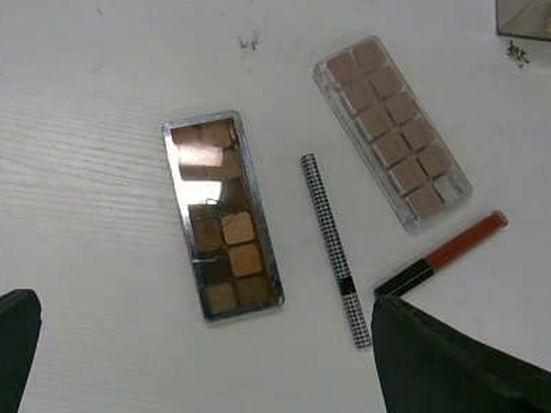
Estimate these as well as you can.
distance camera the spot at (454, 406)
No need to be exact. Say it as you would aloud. ten centimetres
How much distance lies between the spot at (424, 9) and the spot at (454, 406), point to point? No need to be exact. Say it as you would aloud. thirty-seven centimetres
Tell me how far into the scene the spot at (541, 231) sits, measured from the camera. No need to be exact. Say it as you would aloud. thirty-nine centimetres
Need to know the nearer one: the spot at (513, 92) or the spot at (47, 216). the spot at (47, 216)
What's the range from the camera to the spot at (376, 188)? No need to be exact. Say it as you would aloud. thirty-eight centimetres
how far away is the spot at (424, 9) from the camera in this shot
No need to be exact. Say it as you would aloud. forty-two centimetres
